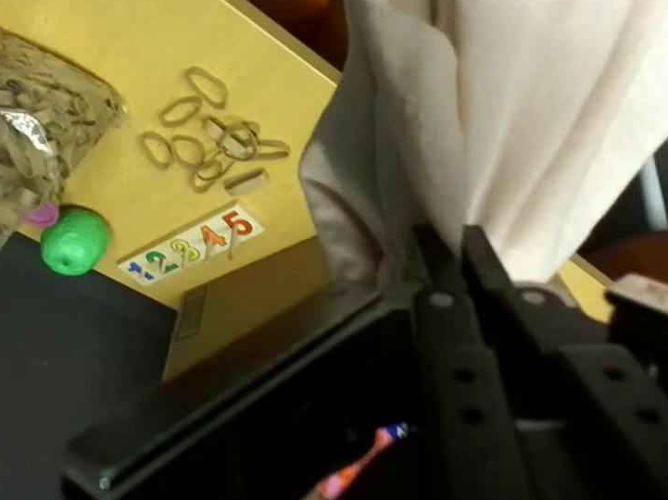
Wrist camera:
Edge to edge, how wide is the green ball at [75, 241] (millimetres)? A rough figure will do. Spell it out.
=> Eighty-five millimetres
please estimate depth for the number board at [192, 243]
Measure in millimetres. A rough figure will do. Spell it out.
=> Eight hundred eighty-three millimetres
